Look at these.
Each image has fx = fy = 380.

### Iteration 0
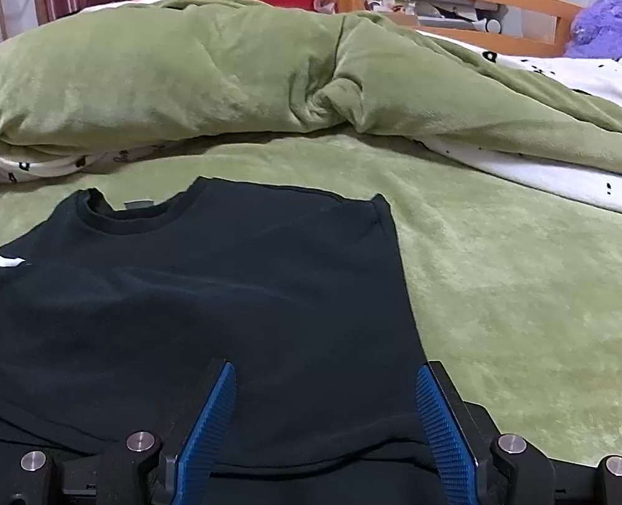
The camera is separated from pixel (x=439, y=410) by 9 centimeters.
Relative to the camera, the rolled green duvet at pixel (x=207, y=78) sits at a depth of 48 centimeters.
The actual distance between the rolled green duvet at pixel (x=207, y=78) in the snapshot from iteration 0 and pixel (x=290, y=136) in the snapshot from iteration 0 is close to 15 centimeters.

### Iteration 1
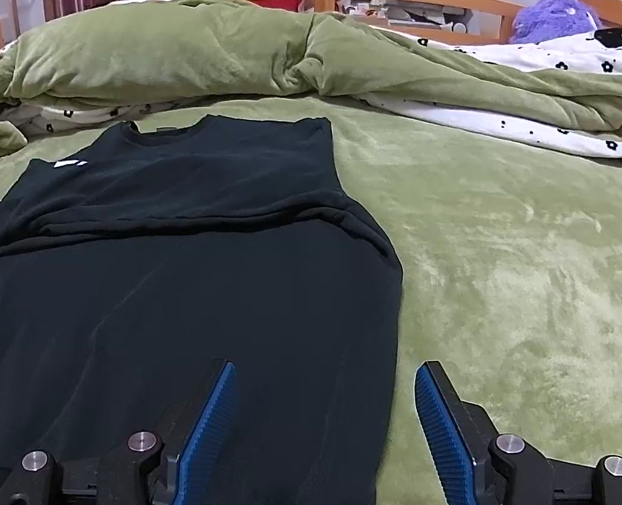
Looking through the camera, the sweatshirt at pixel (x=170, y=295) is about 30 centimeters away.
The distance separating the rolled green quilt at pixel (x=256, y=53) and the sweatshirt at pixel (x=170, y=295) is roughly 58 centimeters.

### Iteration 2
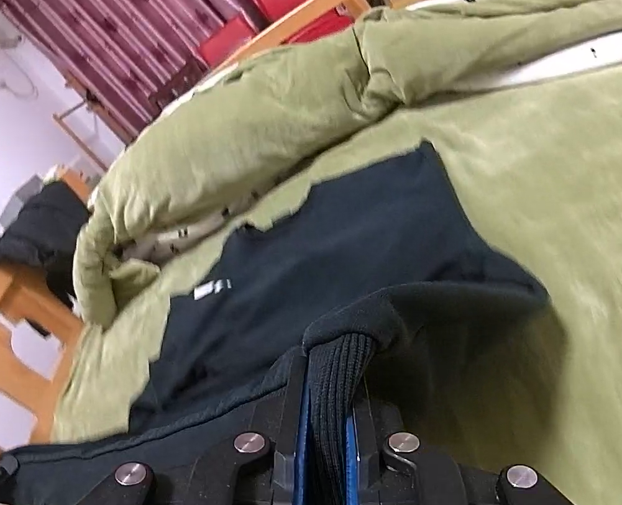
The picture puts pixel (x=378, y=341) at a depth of 11 centimeters.

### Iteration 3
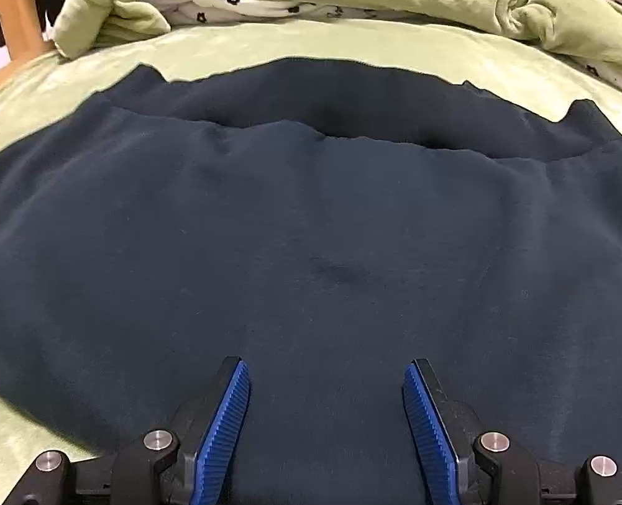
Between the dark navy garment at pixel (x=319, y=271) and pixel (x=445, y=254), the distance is 5 centimeters.
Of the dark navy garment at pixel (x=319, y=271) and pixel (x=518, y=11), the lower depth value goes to the dark navy garment at pixel (x=319, y=271).
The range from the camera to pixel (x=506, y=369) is 12 centimeters.
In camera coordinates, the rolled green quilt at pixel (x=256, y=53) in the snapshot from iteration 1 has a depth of 69 centimeters.
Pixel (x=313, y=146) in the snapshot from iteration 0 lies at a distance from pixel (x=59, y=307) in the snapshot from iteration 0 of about 36 centimeters.
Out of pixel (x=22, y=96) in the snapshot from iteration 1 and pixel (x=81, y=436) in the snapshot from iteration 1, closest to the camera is pixel (x=81, y=436) in the snapshot from iteration 1.
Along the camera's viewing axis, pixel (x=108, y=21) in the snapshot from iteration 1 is 62 centimeters out.
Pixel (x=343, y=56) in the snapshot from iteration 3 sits 42 centimeters from the camera.
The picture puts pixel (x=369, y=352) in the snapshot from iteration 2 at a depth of 11 centimeters.
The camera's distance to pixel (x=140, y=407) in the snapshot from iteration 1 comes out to 22 centimeters.
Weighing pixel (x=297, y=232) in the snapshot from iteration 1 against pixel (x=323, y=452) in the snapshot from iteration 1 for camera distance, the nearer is pixel (x=323, y=452) in the snapshot from iteration 1.
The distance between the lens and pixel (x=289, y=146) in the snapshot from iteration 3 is 21 centimeters.
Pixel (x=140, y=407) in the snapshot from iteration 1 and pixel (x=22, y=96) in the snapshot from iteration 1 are 84 centimeters apart.
